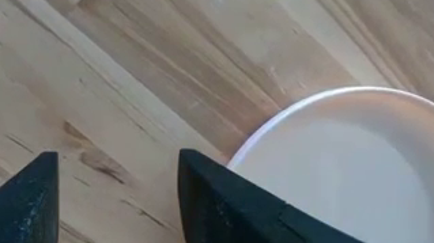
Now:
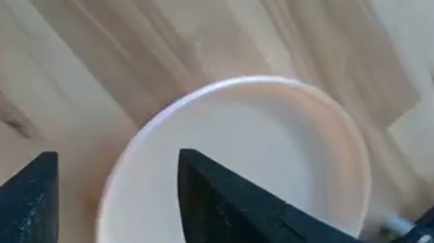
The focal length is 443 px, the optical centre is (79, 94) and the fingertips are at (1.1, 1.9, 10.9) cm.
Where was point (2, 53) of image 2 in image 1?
[86, 104]
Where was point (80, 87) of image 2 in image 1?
[165, 126]
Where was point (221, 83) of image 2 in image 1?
[305, 101]
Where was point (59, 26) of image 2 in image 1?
[135, 71]
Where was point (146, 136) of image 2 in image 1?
[237, 164]
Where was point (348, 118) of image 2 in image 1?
out of view
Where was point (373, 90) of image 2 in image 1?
out of view
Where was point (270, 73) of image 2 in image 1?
[355, 84]
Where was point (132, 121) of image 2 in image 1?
[221, 152]
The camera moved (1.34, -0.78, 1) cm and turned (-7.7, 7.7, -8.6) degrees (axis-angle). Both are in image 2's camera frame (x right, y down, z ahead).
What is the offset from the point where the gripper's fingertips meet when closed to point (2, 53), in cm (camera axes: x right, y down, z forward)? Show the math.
Match in image 1: (86, 104)
Lens distortion: small
With the camera's turn undone = (86, 104) rotated by (7.7, -7.7, 8.6) degrees = (29, 41)
Disparity in x = 29 - 2 = 27 px
Pixels from centre = 29 - 79 = -50 px
Depth = (focal length * move right - pixels from centre * move ahead) / disparity = (443 * 1.34 - (-50) * 1) / 27 = (593.62 - (-50)) / 27 = 643.62 / 27 = 23.8 cm
Right of the camera = (x - centre x) * depth / focal length = (2 - 79) * 23.8 / 443 = -4.1 cm
Down from the camera = (y - centre y) * depth / focal length = (53 - 94) * 23.8 / 443 = -2.2 cm
Offset = (right, down, depth) - fingertips = (-4.1, -2.2, 23.8) - (1.1, 1.9, 10.9) = (-5.2, -4.1, 12.9) cm
Between the fingers? no
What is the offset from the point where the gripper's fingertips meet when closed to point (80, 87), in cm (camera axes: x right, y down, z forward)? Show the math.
Match in image 1: (165, 126)
Lens distortion: small
With the camera's turn undone = (165, 126) rotated by (7.7, -7.7, 8.6) degrees = (103, 74)
Disparity in x = 103 - 80 = 23 px
Pixels from centre = 103 - 79 = 24 px
Depth = (focal length * move right - pixels from centre * move ahead) / disparity = (443 * 1.34 - 24 * 1) / 23 = (593.62 - 24) / 23 = 569.62 / 23 = 24.8 cm
Right of the camera = (x - centre x) * depth / focal length = (80 - 79) * 24.8 / 443 = 0.1 cm
Down from the camera = (y - centre y) * depth / focal length = (87 - 94) * 24.8 / 443 = -0.4 cm
Offset = (right, down, depth) - fingertips = (0.1, -0.4, 24.8) - (1.1, 1.9, 10.9) = (-1.0, -2.3, 13.9) cm
Between the fingers? no
